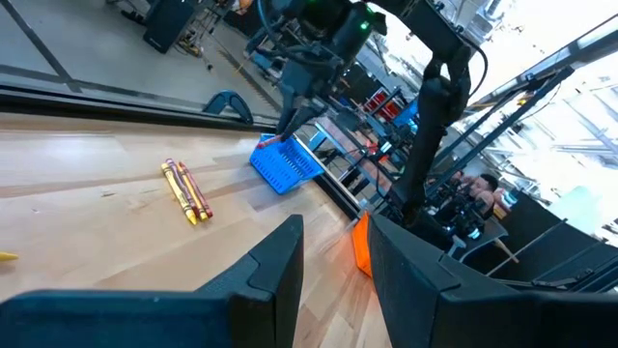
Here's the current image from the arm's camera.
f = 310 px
Q1. As the wrist camera sees it, which direction, right or left, takes the gripper away from contact with the yellow crayon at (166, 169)?
A1. right

Q2. A hand reaching in from which edge of the photo is less likely to knock the yellow crayon, left or right?
A2. right

